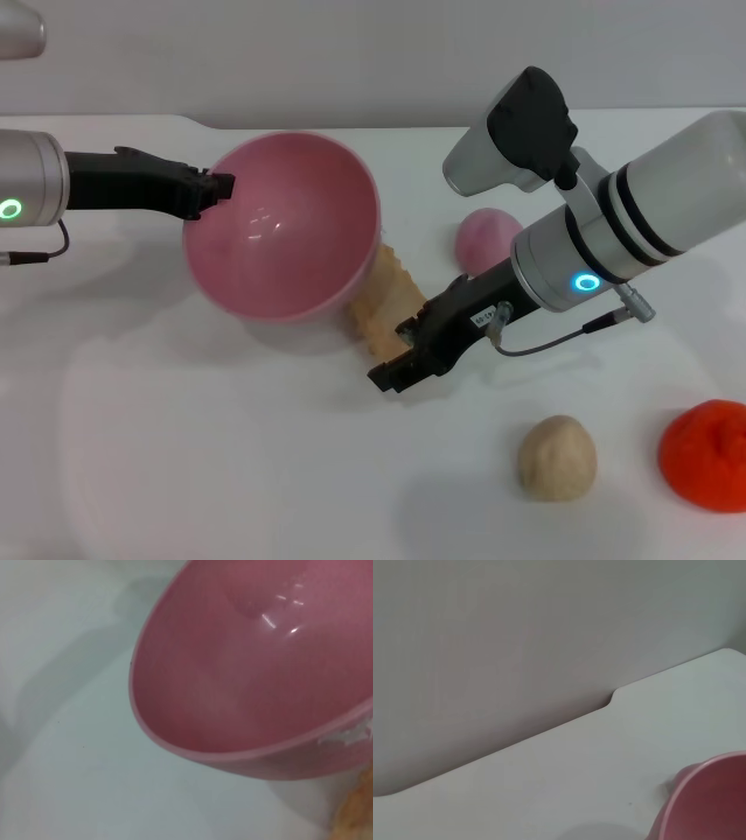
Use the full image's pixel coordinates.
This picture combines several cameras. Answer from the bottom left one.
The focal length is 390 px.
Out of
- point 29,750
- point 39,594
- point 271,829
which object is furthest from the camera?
point 39,594

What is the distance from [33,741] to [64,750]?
35mm

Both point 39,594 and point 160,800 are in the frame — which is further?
point 39,594

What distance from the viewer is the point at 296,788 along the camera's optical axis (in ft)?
0.84

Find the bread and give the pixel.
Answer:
[356, 824]

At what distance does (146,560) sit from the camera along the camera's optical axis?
1.480ft

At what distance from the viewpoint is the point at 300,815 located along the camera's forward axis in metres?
0.25

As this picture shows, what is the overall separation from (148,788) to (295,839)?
0.11m

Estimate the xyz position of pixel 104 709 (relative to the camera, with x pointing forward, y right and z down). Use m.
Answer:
(0.342, -0.071, 0.008)

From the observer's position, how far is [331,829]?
0.24 meters

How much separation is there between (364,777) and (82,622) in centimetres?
31.0

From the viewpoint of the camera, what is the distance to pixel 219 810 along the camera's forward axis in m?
0.26

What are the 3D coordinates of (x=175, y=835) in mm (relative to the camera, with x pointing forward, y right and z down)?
(261, -7, 90)

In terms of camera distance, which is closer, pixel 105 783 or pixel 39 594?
pixel 105 783

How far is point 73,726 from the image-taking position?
0.34m

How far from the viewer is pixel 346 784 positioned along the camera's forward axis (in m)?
0.25

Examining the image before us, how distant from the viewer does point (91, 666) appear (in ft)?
1.24

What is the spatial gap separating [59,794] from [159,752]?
84 millimetres
